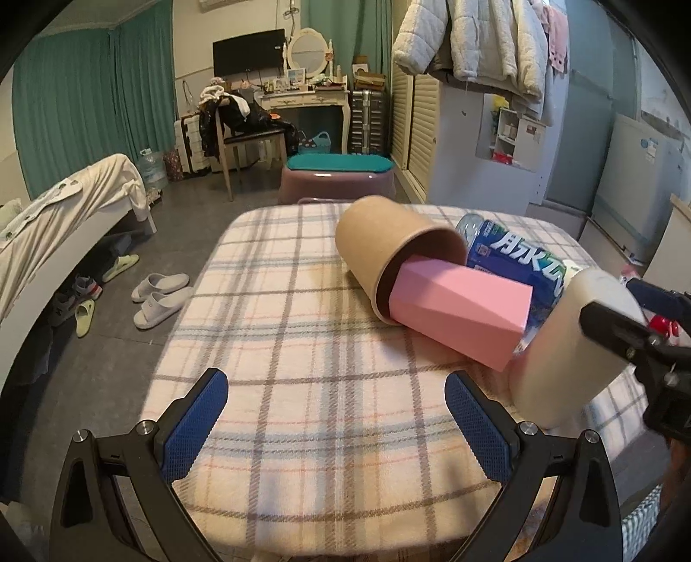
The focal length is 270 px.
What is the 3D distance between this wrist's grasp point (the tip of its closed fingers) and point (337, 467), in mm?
66

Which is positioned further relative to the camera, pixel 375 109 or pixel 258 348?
pixel 375 109

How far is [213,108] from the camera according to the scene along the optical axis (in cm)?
121.5

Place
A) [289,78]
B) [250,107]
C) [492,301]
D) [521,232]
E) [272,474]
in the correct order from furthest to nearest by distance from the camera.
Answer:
[289,78] → [250,107] → [521,232] → [492,301] → [272,474]

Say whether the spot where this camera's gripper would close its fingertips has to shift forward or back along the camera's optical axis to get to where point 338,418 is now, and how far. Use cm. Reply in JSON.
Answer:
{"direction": "forward", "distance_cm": 2.7}

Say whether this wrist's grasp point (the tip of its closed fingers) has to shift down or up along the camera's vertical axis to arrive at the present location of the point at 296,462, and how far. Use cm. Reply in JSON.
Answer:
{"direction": "down", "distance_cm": 6.4}

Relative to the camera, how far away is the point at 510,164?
1.031m

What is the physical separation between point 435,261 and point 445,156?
1.137 m

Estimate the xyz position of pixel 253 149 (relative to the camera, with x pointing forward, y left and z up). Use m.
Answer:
(2.189, 0.786, 1.409)

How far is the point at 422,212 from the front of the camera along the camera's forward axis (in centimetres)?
36.4

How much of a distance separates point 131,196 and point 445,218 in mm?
1588

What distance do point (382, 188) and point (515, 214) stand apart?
103.0 cm

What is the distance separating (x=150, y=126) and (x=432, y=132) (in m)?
3.142

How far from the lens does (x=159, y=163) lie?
1.974 m

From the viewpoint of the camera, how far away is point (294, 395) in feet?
0.555

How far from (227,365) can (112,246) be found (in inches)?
67.43

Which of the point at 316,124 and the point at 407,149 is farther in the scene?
the point at 316,124

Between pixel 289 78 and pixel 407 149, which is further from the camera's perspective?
pixel 289 78

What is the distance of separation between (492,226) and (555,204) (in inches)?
62.94

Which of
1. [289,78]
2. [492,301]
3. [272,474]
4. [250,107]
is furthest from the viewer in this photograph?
[289,78]

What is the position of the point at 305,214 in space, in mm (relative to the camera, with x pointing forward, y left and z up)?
(358, 42, 114)

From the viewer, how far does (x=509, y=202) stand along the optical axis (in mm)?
1146

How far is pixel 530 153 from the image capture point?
1.006m

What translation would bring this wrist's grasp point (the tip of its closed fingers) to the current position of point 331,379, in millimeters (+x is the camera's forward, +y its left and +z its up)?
(48, 2, -23)

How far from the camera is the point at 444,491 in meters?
0.117

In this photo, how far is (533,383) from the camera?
0.444ft

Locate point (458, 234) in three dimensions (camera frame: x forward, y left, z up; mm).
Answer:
(175, -89, 44)
